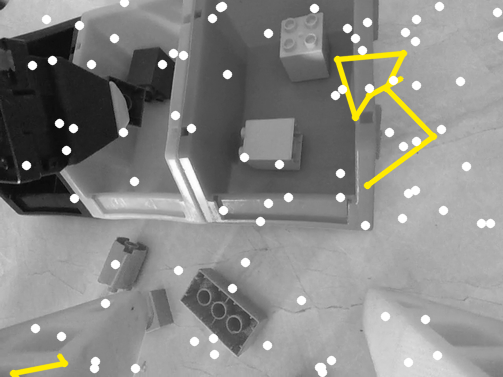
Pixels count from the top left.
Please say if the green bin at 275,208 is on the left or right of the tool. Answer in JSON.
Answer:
{"value": "right"}
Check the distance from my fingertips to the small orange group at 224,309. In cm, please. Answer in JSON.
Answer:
{"value_cm": 16.2}
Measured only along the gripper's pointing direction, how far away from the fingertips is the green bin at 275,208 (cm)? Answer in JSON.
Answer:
{"value_cm": 11.8}
